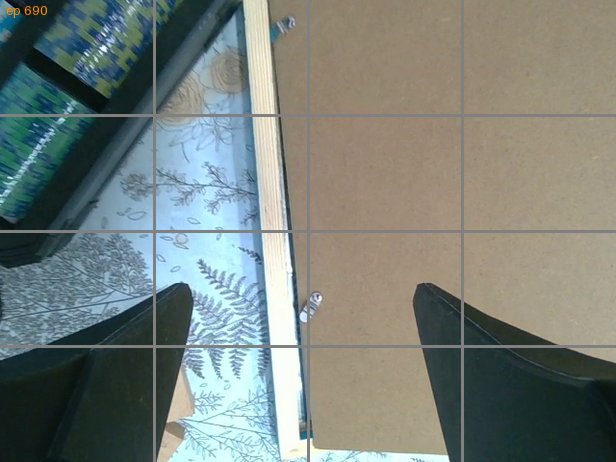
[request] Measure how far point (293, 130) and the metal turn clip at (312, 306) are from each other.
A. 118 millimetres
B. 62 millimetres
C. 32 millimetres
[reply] A. 118 millimetres
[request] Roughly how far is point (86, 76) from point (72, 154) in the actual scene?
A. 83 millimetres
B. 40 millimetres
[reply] B. 40 millimetres
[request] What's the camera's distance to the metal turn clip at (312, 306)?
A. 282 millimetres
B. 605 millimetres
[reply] A. 282 millimetres
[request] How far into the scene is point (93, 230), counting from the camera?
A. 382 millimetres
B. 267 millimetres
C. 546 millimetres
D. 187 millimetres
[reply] B. 267 millimetres
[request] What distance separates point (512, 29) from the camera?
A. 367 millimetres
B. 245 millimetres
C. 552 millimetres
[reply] B. 245 millimetres
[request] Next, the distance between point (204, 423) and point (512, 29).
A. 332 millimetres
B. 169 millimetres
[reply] A. 332 millimetres
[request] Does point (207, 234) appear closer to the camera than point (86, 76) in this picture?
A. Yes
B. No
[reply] B. No
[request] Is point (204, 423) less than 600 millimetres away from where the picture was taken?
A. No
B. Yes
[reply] B. Yes
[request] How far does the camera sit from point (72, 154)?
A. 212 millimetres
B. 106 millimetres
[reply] A. 212 millimetres
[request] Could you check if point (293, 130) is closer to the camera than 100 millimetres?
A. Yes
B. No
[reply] B. No
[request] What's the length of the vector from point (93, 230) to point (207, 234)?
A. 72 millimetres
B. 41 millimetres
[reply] A. 72 millimetres
